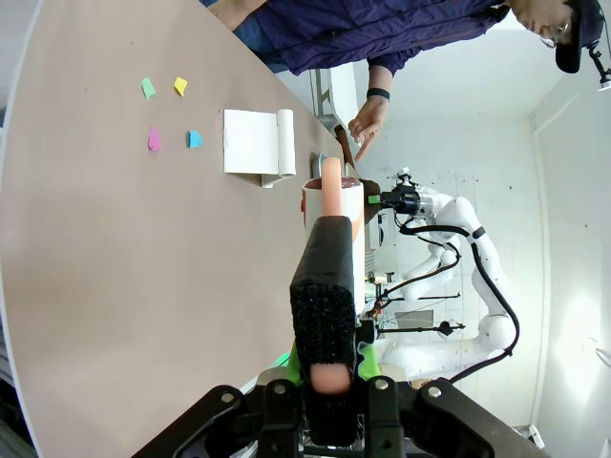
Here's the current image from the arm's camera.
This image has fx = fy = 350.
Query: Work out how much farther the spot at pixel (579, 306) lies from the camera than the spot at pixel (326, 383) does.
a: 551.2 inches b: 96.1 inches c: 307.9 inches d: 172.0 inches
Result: b
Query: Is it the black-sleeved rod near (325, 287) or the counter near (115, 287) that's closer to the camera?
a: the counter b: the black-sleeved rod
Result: b
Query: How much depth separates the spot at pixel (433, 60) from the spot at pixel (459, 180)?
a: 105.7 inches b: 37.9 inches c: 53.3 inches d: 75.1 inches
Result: b
